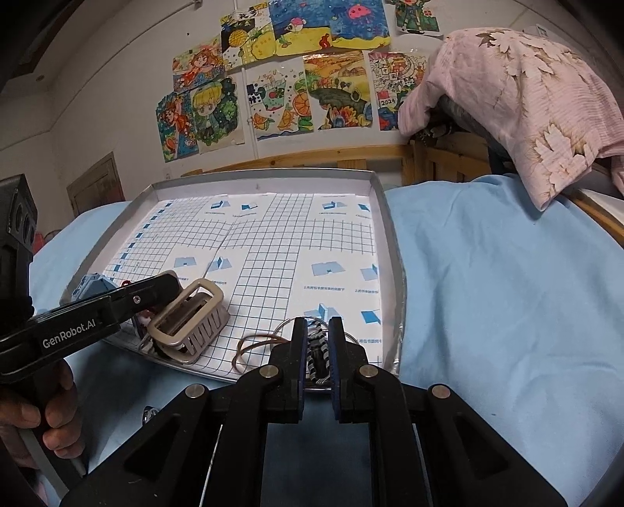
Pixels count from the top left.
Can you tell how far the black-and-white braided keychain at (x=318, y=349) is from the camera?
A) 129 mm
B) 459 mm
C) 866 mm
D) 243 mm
A
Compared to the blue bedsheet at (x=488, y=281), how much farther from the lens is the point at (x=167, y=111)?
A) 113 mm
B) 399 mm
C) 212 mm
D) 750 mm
D
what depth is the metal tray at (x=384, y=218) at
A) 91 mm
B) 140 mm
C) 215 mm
C
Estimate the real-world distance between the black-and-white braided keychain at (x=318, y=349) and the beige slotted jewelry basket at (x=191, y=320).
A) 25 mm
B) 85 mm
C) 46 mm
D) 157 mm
B
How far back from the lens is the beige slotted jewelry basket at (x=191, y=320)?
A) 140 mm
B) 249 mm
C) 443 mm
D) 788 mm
A
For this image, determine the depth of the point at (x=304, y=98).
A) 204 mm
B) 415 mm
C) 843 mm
C
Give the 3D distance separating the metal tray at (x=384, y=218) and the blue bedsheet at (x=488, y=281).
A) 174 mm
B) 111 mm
B
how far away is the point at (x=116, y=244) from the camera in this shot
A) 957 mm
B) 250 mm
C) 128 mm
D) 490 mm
B
